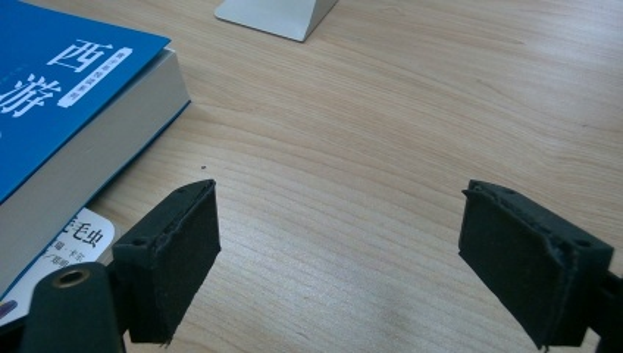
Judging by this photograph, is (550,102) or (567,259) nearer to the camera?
(567,259)

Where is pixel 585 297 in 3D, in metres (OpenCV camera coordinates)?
(0.054, 0.024, 0.062)

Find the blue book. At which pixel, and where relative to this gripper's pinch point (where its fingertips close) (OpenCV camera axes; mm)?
(66, 94), offset (-122, -44, 34)

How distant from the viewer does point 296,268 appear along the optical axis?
0.147 m

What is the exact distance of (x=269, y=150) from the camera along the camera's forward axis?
0.184 metres

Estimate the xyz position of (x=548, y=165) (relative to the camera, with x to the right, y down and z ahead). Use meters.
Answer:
(0.134, -0.006, 0.178)

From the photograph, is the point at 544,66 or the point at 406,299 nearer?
the point at 406,299

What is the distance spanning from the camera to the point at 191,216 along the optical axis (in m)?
0.079

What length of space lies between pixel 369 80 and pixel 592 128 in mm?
138

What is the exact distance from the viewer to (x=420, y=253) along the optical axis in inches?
5.94

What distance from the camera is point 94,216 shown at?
0.150 m

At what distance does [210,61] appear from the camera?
0.748 ft

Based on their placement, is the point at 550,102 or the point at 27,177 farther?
the point at 550,102

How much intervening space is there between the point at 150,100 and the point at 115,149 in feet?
0.105

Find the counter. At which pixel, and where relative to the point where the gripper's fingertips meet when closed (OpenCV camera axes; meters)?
[353,147], offset (0.016, -0.023, 0.073)

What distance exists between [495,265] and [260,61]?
0.198m

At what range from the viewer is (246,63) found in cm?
22.6

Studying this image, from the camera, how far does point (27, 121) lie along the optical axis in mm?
137

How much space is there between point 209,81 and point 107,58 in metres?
0.065
